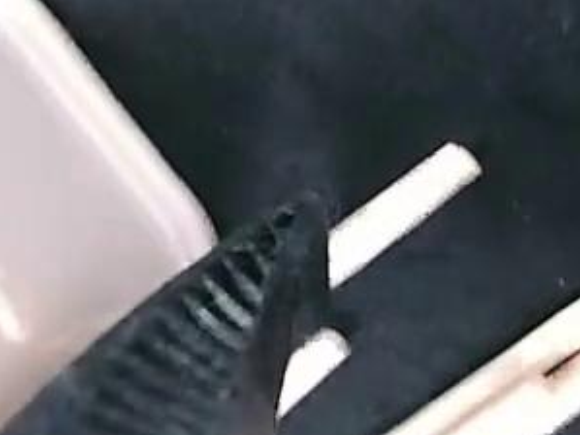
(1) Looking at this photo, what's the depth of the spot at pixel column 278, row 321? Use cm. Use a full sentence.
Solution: Relative to the camera, the spot at pixel column 278, row 321 sits at a depth of 11.2cm.
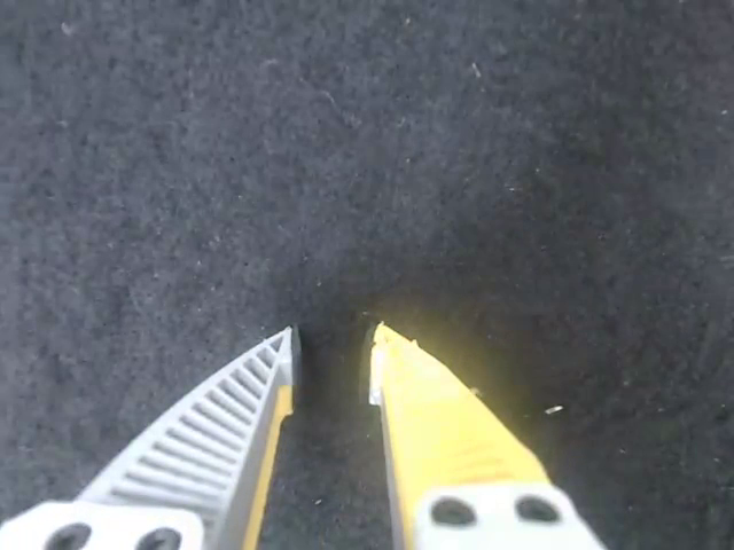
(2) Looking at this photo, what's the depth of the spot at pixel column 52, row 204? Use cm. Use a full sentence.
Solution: Relative to the camera, the spot at pixel column 52, row 204 sits at a depth of 10.8cm.
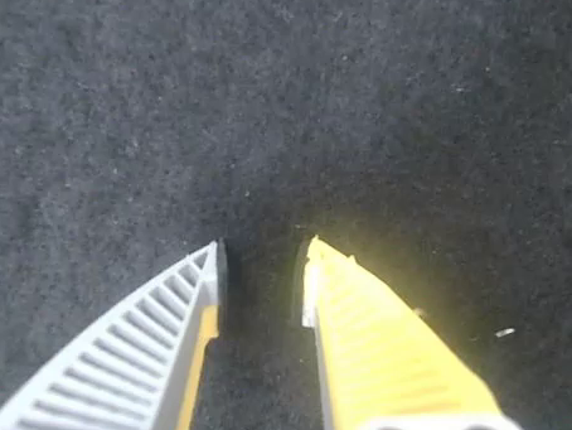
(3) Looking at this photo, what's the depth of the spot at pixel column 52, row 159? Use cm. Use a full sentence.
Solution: Relative to the camera, the spot at pixel column 52, row 159 sits at a depth of 11.1cm.
